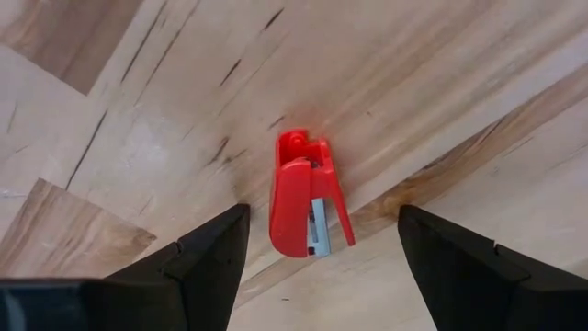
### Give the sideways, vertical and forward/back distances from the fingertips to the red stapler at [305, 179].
Head 0.7 cm to the left, 2.5 cm up and 2.3 cm back.

